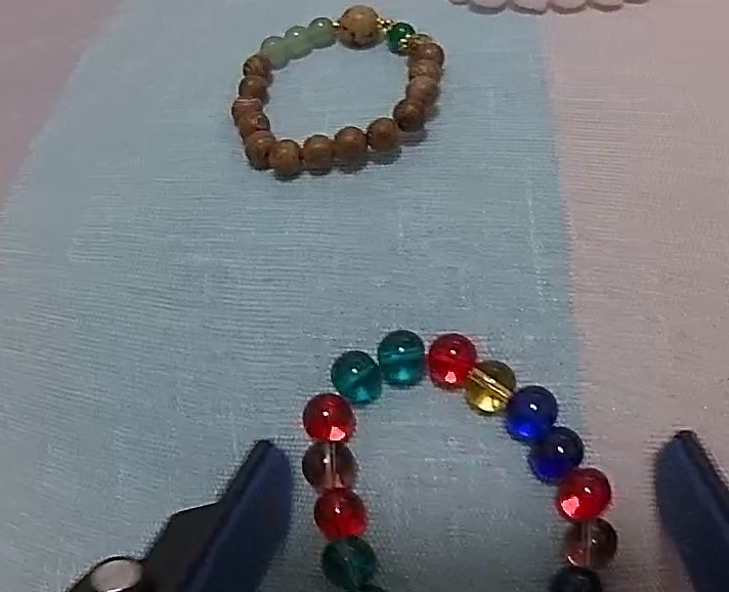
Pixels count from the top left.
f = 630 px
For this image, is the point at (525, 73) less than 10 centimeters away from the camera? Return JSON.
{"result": false}
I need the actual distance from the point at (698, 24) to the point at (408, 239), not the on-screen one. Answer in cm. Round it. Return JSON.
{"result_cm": 12}
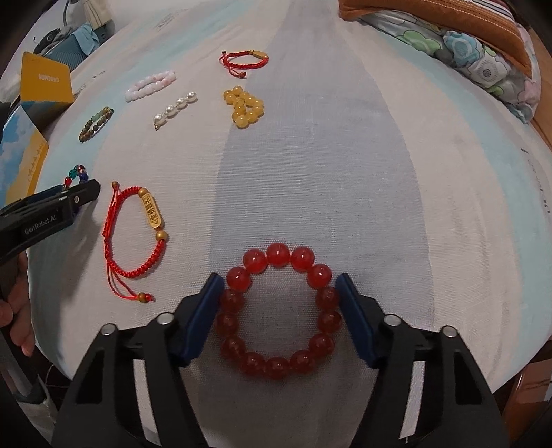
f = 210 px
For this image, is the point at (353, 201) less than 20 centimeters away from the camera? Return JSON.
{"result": true}
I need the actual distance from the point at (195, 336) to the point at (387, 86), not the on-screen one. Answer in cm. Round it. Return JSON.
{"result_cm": 30}
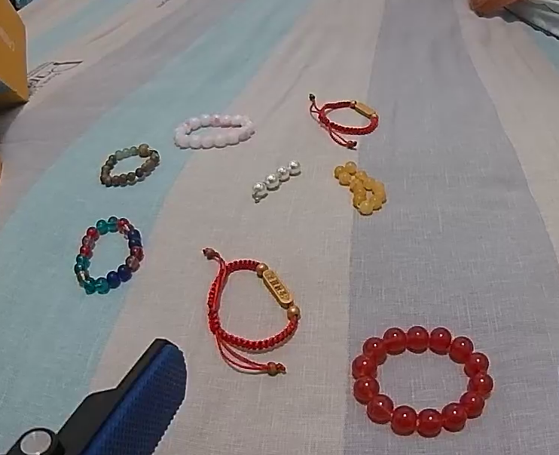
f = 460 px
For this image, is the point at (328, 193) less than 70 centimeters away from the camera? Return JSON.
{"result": true}
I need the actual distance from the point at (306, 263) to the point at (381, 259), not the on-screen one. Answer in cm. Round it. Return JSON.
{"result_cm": 5}
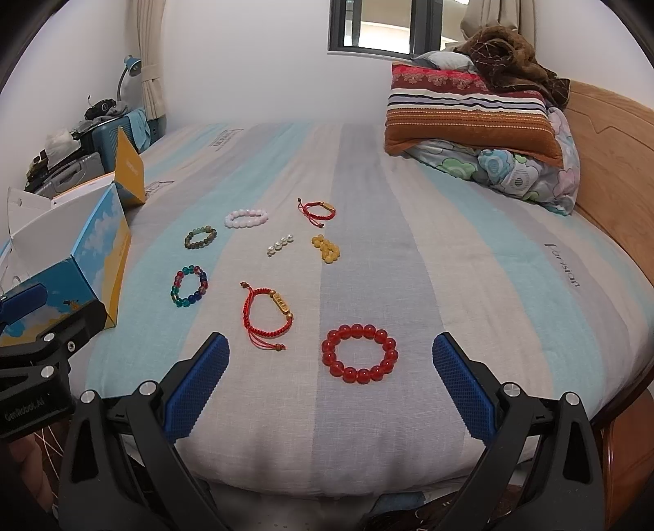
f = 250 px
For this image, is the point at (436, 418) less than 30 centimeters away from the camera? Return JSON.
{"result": true}
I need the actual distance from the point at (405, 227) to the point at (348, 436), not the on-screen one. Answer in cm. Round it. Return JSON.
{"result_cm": 36}
